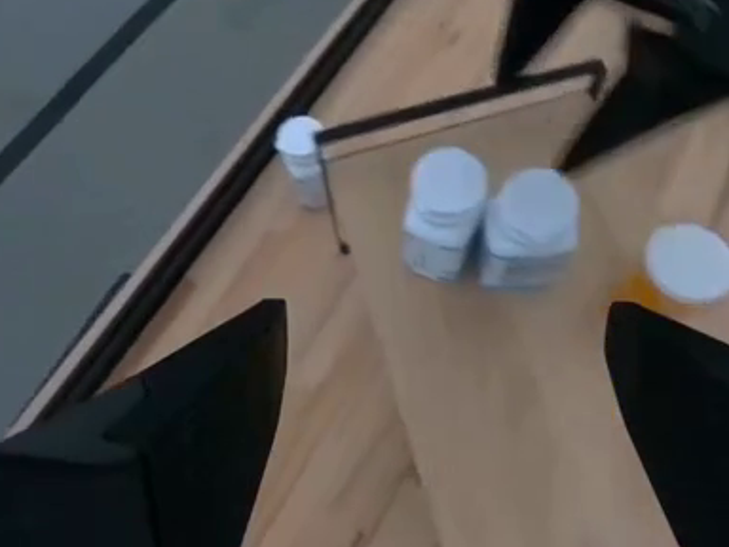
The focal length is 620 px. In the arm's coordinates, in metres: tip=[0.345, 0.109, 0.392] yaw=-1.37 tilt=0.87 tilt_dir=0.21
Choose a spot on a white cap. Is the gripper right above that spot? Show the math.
White cap: at (688, 253)
Spot straight below the gripper: (431, 499)
Offset right in the image ≈ 0.131 m
Offset up in the image ≈ 0.106 m
Image right, in the arm's axes = (cos(yaw), sin(yaw)) = (cos(-1.37), sin(-1.37)) = (0.199, -0.980)
Image up, in the arm's axes = (-sin(yaw), cos(yaw)) = (0.980, 0.199)
Move = offset right × image right + offset up × image up = 0.131 × (0.199, -0.980) + 0.106 × (0.980, 0.199) = (0.130, -0.107) m
Target = tip + move = (0.345, 0.109) + (0.130, -0.107) = (0.475, 0.002) m
Distance to move = √(0.130² + (-0.107)²) = 0.168 m
Lined up (within 0.02 m)? 0.168 ≥ 0.02, so no
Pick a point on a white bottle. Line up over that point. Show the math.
White bottle: at (447, 202)
Spot straight below the gripper: (431, 499)
Offset right in the image ≈ 0.009 m
Offset up in the image ≈ 0.129 m
Image right, in the arm's axes = (cos(yaw), sin(yaw)) = (cos(-1.37), sin(-1.37)) = (0.199, -0.980)
Image up, in the arm's axes = (-sin(yaw), cos(yaw)) = (0.980, 0.199)
Move = offset right × image right + offset up × image up = 0.009 × (0.199, -0.980) + 0.129 × (0.980, 0.199) = (0.128, 0.017) m
Target = tip + move = (0.345, 0.109) + (0.128, 0.017) = (0.473, 0.126) m
Distance to move = √(0.128² + 0.017²) = 0.129 m
Already lined up (within 0.02 m)? 0.129 ≥ 0.02, so no
